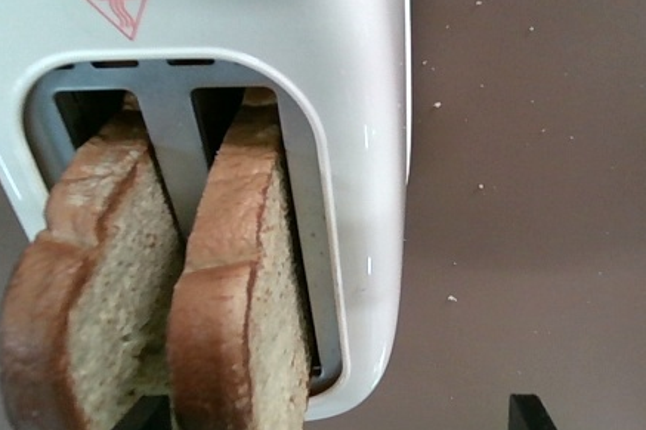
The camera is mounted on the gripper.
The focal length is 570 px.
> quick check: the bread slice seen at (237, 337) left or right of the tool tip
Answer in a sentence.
To center on the bread slice seen at (237, 337), the arm must translate left.
